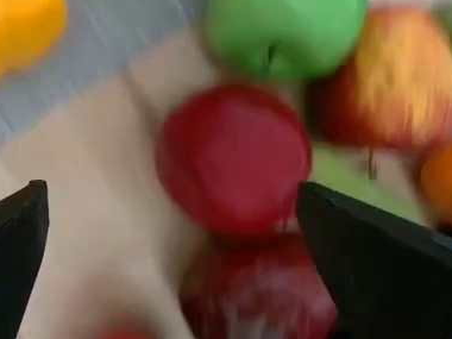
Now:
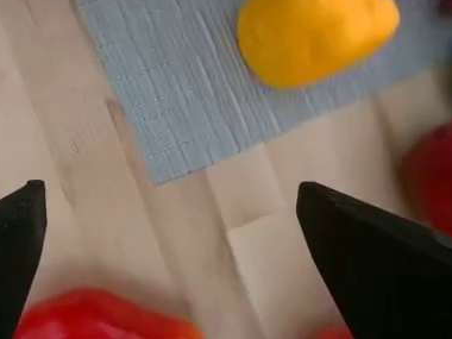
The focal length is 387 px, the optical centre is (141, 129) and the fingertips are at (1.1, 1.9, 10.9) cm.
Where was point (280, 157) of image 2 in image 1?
[18, 163]
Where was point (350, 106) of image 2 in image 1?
[93, 88]
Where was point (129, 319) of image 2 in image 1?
out of view
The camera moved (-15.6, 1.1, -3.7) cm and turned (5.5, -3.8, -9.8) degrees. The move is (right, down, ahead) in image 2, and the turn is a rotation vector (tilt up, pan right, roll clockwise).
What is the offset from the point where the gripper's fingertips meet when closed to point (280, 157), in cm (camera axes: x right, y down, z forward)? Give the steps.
Same point in image 1: (18, 163)
Lens distortion: small
With the camera's turn undone = (18, 163) rotated by (-5.5, 3.8, 9.8) degrees = (37, 180)
Disparity in x = 37 - 280 = -243 px
Pixels from centre = 37 - 141 = -104 px
Depth = (focal length × move right - pixels from centre × move ahead) / disparity = (387 × (-15.6) - (-104) × (-3.7)) / (-243) = (-6037.2 - 384.8) / (-243) = -6422 / (-243) = 26.4 cm
Right of the camera = (x - centre x) × depth / focal length = (280 - 141) × 26.4 / 387 = 9.5 cm
Down from the camera = (y - centre y) × depth / focal length = (157 - 129) × 26.4 / 387 = 1.9 cm
From the fingertips = (right, down, depth) - fingertips = (9.5, 1.9, 26.4) - (1.1, 1.9, 10.9) = (8.4, 0.0, 15.5) cm
Is that point where the fingertips would close? no
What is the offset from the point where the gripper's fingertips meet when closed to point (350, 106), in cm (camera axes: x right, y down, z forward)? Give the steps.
Same point in image 1: (93, 88)
Lens distortion: small
With the camera's turn undone = (93, 88) rotated by (-5.5, 3.8, 9.8) degrees = (123, 120)
Disparity in x = 123 - 350 = -227 px
Pixels from centre = 123 - 141 = -18 px
Depth = (focal length × move right - pixels from centre × move ahead) / disparity = (387 × (-15.6) - (-18) × (-3.7)) / (-227) = (-6037.2 - 66.6) / (-227) = -6103.8 / (-227) = 26.9 cm
Right of the camera = (x - centre x) × depth / focal length = (350 - 141) × 26.9 / 387 = 14.5 cm
Down from the camera = (y - centre y) × depth / focal length = (106 - 129) × 26.9 / 387 = -1.6 cm
From the fingertips = (right, down, depth) - fingertips = (14.5, -1.6, 26.9) - (1.1, 1.9, 10.9) = (13.4, -3.5, 16.0) cm
Is that point where the fingertips would close? no
